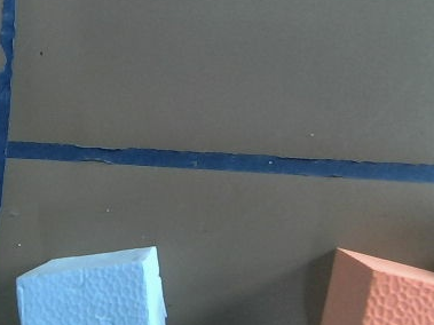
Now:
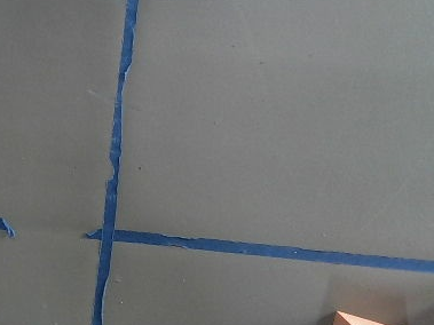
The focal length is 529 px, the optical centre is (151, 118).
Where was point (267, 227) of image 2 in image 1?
[227, 127]
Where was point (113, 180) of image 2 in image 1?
[5, 72]
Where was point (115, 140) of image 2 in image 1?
[6, 16]
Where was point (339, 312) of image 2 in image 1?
[341, 250]
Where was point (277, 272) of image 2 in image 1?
[245, 194]
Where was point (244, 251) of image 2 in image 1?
[195, 164]
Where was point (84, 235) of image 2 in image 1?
out of view
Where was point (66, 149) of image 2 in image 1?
out of view
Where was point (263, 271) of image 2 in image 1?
[225, 193]
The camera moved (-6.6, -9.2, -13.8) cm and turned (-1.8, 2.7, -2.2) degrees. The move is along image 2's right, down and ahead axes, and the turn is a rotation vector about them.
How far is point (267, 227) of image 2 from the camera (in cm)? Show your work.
Same point in image 1: (227, 127)
Lens distortion: small
Corrected for the turn = (227, 127) rotated by (1.8, -2.7, 2.2) degrees = (202, 113)
Parallax in y = 113 - 227 = -114 px
Pixels from centre = 113 - 118 = -5 px
Depth = (focal length × move down - pixels from centre × move ahead) / parallax = (529 × (-9.2) - (-5) × (-13.8)) / (-114) = (-4866.8 - 69) / (-114) = -4935.8 / (-114) = 43.3 cm
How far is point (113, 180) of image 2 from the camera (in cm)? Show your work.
Same point in image 1: (5, 72)
Lens distortion: small
Corrected for the turn = (5, 72) rotated by (1.8, -2.7, 2.2) degrees = (-21, 48)
Parallax in x = -21 - 113 = -134 px
Pixels from centre = -21 - 151 = -172 px
Depth = (focal length × move right - pixels from centre × move ahead) / parallax = (529 × (-6.6) - (-172) × (-13.8)) / (-134) = (-3491.4 - 2373.6) / (-134) = -5865 / (-134) = 43.8 cm
